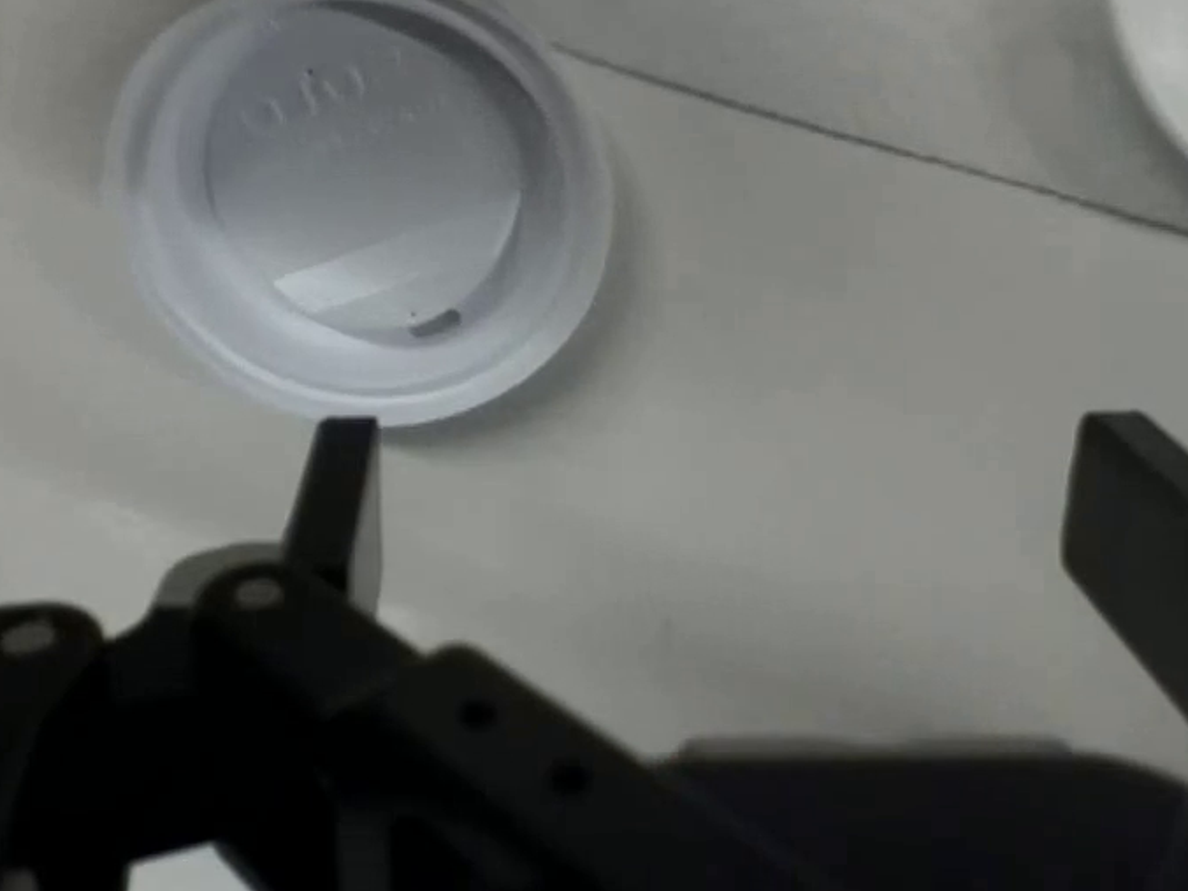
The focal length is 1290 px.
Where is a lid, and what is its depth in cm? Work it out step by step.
Position in the image: (361, 176)
Edge pixels: (150, 300), (568, 91)
Apparent span = sqrt((568 - 150)^2 + (300 - 91)^2) = 467 px
Physical span: about 9.2 cm
Depth = focal length * physical span / apparent span = 1290 * 9.2 / 467 = 25.4 cm
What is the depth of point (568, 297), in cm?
25.4
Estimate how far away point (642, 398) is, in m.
0.27
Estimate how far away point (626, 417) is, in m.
0.27
